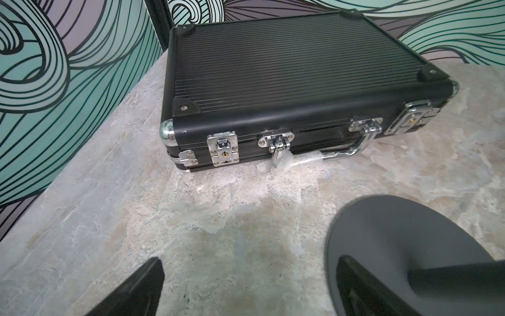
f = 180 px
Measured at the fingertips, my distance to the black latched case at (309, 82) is 167 mm.
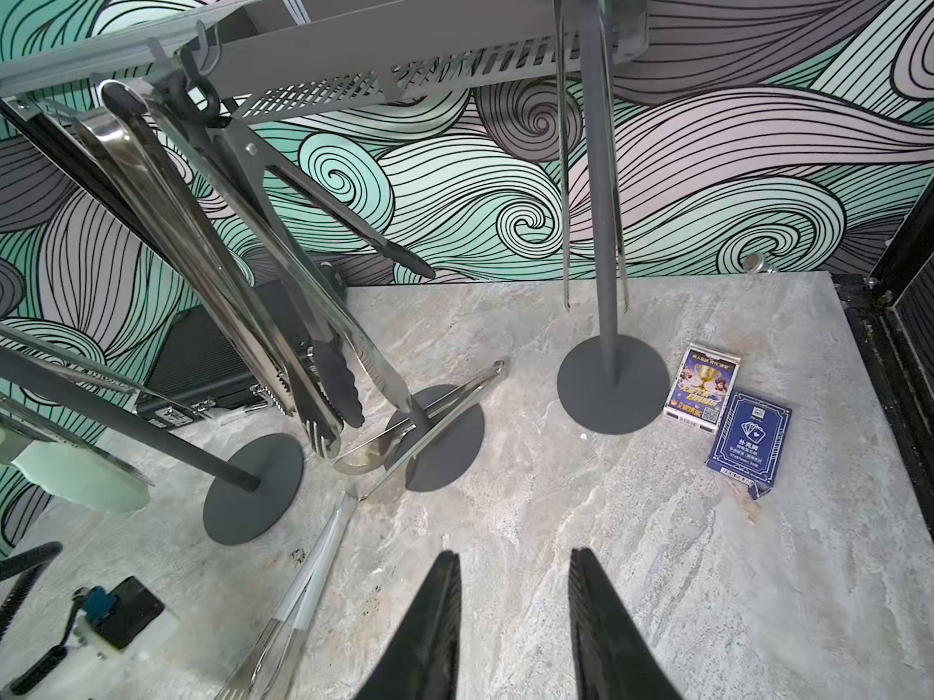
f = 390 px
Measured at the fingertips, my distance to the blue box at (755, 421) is 433 mm.
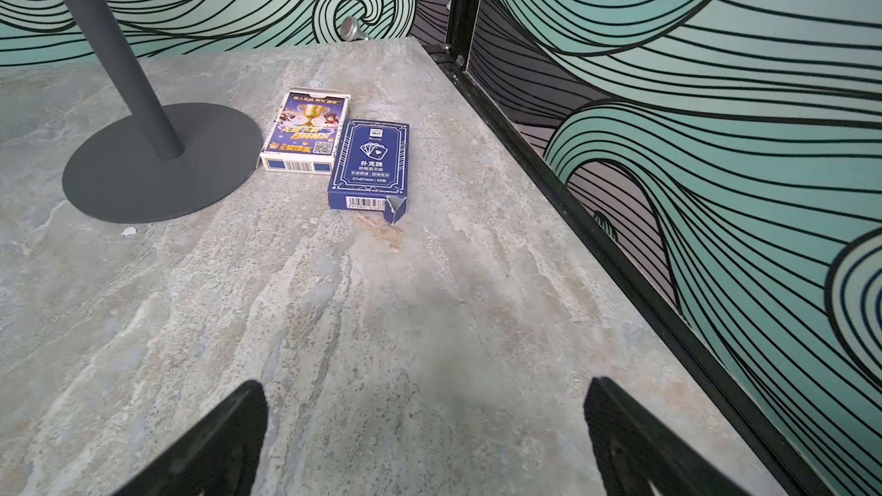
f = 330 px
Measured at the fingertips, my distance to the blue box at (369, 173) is 197 mm.
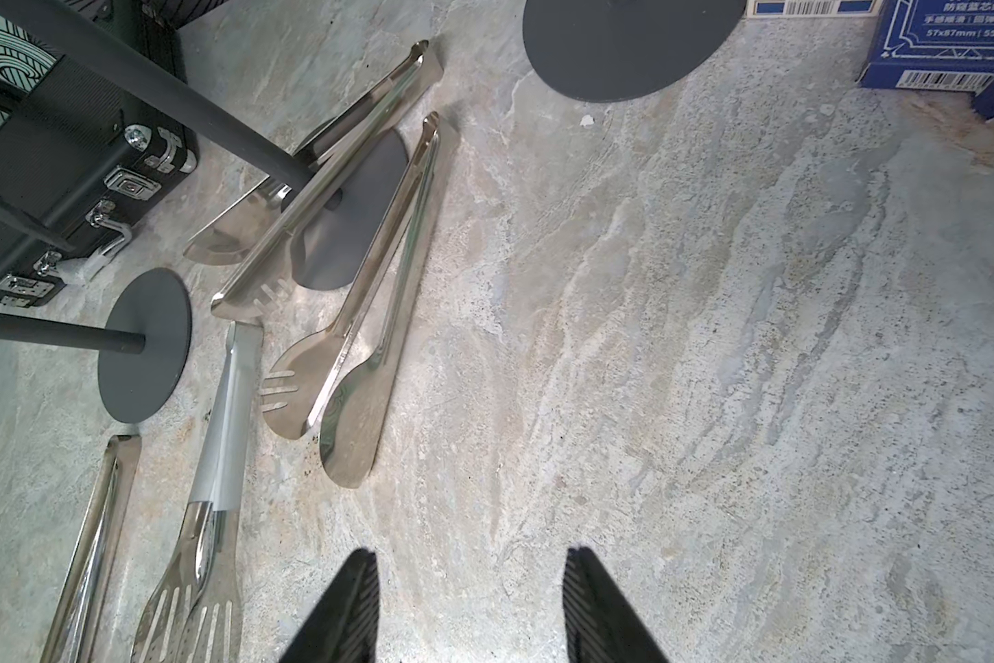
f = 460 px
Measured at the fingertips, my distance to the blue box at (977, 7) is 316 mm.
